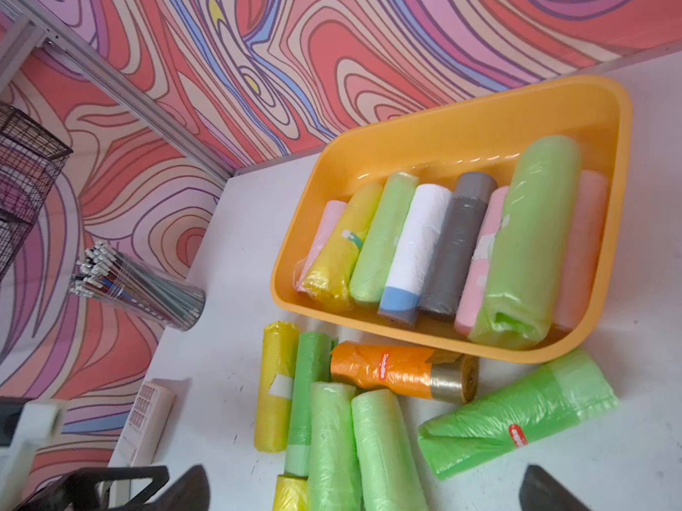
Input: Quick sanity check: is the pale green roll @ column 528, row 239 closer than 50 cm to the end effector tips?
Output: yes
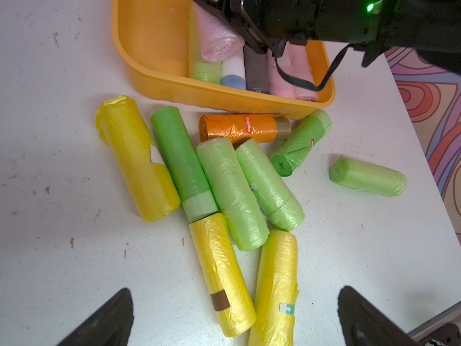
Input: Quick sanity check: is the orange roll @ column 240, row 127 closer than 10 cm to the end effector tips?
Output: no
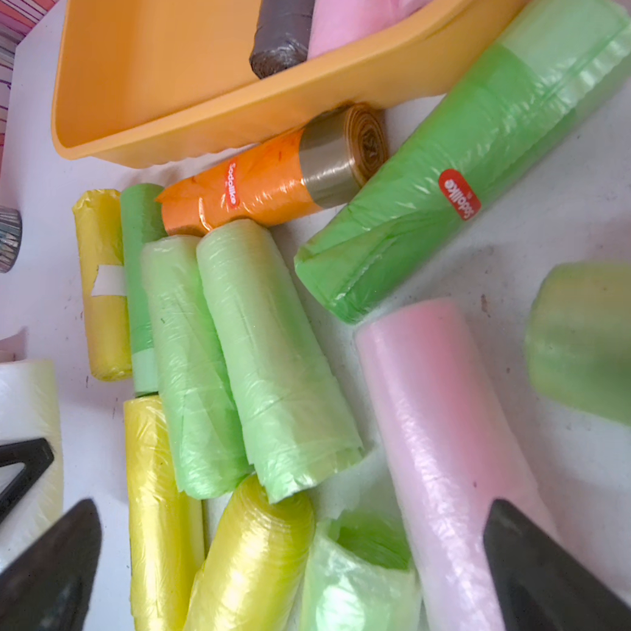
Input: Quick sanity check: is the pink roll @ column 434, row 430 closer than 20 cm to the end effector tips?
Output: yes
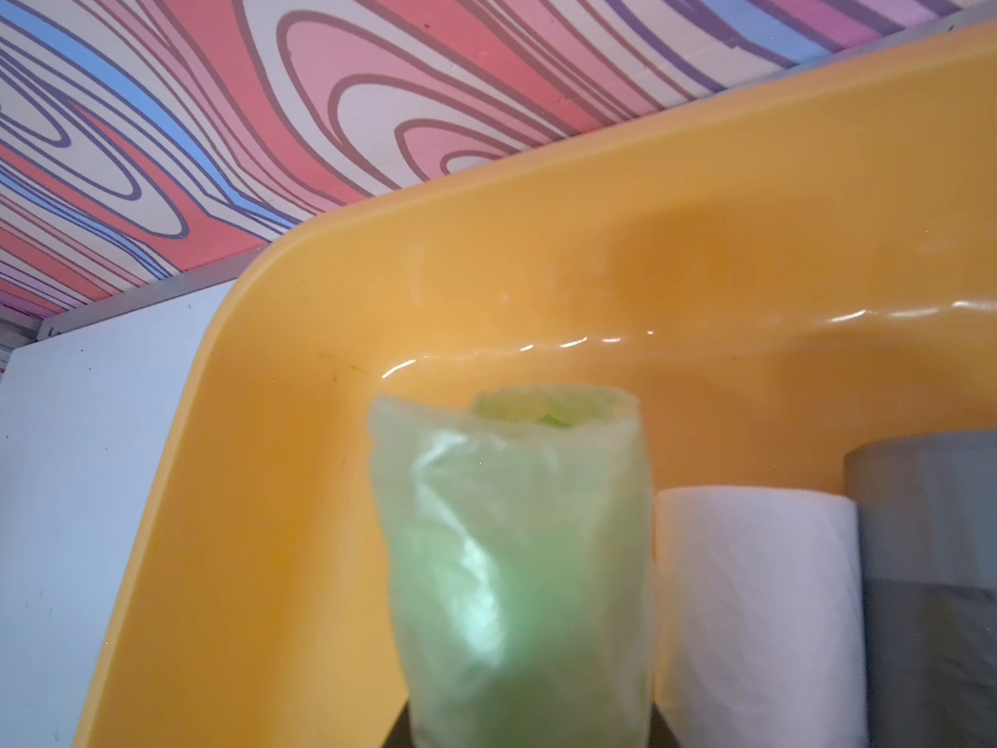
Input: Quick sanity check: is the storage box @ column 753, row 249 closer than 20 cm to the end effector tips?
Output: yes
